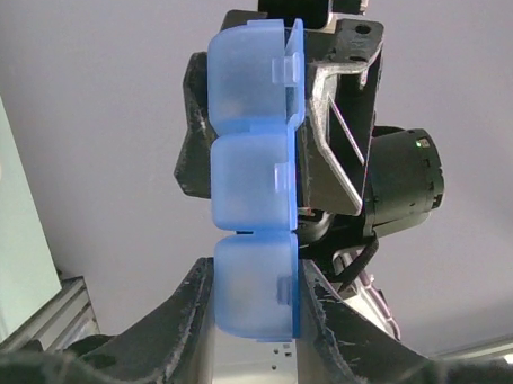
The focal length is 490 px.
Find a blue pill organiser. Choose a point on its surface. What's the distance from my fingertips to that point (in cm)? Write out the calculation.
Where the fingertips would meet: at (259, 271), depth ≈ 14.9 cm
Blue pill organiser: at (256, 64), depth ≈ 12.4 cm
Forward = object depth − fingertip depth = 12.4 − 14.9 = -2.5 cm
Right of the fingertips ≈ -0.1 cm
Down from the fingertips ≈ -5.6 cm
Distance = √(forward² + right² + down²) = √((-2.5)² + (-0.1)² + (-5.6)²) = 6.1 cm
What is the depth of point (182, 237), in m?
0.816
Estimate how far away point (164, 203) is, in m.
0.803
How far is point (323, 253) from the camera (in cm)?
33.1
